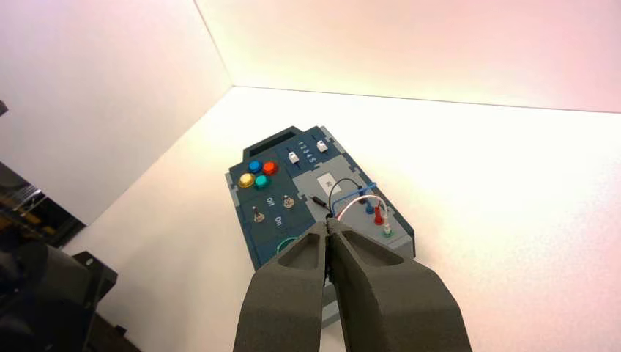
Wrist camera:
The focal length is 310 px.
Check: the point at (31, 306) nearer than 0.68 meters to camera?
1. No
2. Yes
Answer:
2
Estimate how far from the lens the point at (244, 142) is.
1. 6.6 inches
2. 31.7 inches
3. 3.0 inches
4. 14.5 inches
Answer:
2
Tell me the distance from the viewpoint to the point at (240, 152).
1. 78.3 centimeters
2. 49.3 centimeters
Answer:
1
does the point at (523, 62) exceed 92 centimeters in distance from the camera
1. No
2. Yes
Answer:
1
